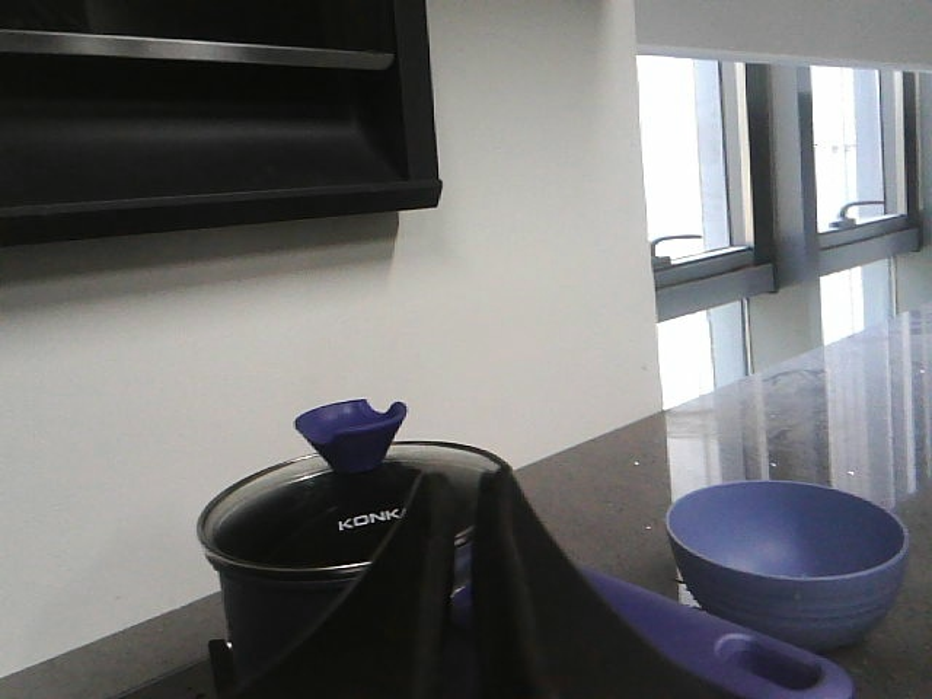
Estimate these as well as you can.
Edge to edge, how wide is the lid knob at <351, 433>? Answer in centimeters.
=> The lid knob at <351, 433> measures 4.8 centimeters across.
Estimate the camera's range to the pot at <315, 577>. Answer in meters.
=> In camera coordinates, the pot at <315, 577> has a depth of 0.317 meters.
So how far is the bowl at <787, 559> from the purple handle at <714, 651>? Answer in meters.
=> The real-world distance between the bowl at <787, 559> and the purple handle at <714, 651> is approximately 0.356 meters.
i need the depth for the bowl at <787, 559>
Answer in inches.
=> Looking through the camera, the bowl at <787, 559> is about 20.5 inches away.
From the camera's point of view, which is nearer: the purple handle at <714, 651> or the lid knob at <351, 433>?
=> Between the lid knob at <351, 433> and the purple handle at <714, 651>, the nearer to the camera turns out to be the purple handle.
